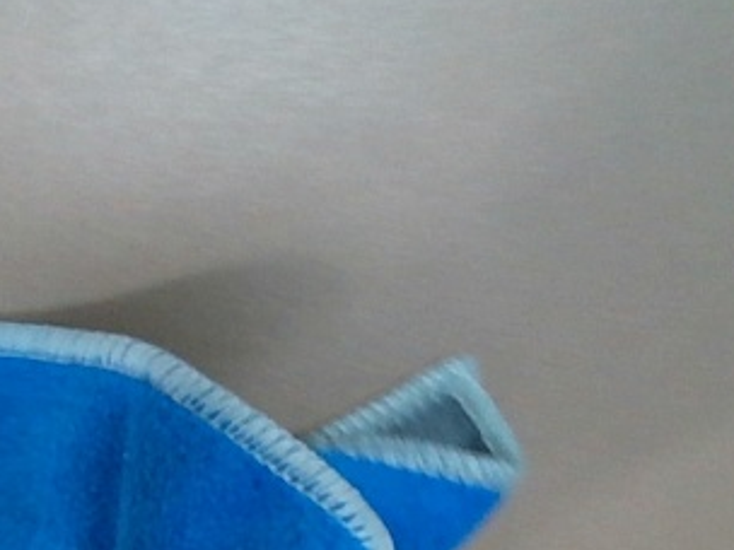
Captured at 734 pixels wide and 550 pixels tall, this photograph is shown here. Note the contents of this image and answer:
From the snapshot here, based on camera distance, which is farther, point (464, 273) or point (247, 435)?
point (464, 273)

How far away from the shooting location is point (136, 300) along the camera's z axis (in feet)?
0.583

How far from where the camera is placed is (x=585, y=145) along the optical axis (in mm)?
198

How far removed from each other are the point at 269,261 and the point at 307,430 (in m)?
0.036

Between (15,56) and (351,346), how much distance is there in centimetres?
8.4

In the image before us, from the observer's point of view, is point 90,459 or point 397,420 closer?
point 90,459

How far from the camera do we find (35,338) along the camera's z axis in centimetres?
15.7

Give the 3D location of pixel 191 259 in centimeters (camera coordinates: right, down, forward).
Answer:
(-3.4, -0.3, 18.0)

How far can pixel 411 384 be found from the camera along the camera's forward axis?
7.52 inches

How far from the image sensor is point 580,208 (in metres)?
0.200

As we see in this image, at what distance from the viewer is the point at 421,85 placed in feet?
0.616

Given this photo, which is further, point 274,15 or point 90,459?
point 274,15

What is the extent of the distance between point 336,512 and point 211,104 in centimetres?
8.3

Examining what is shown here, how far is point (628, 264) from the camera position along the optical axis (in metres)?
0.204

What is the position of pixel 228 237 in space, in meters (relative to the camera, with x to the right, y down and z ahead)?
(-0.027, -0.007, 0.181)

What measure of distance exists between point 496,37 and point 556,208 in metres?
0.036

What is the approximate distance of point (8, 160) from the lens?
16.9cm

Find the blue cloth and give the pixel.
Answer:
(61, 546)
